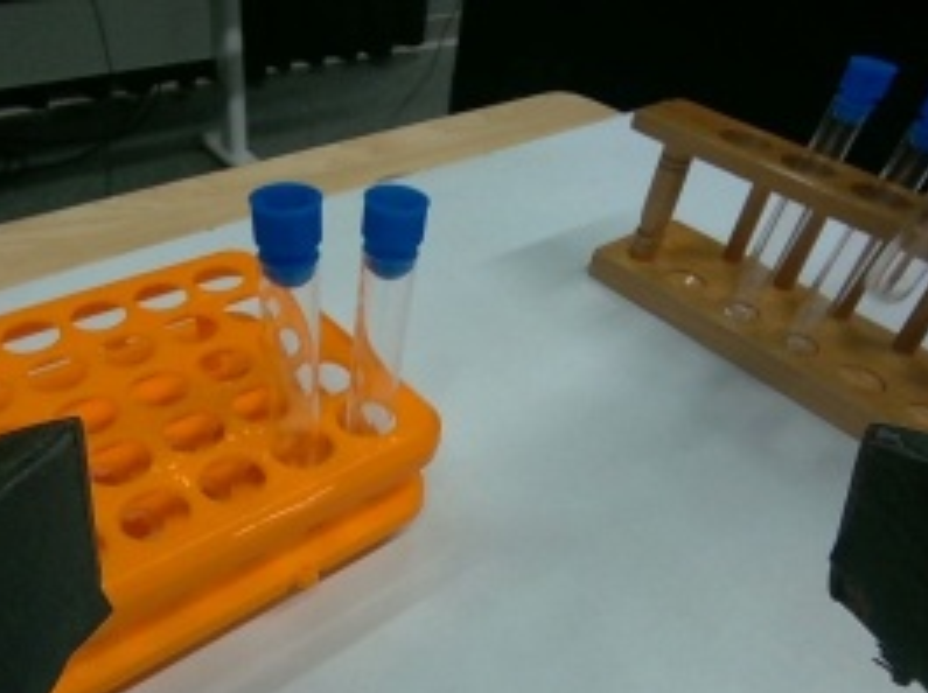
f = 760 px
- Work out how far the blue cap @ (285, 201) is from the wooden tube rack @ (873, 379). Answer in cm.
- I get 27.6 cm.
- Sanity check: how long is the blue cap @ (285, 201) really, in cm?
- Best guess, 2.2 cm.
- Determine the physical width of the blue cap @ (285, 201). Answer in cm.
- Maybe 1.5 cm.
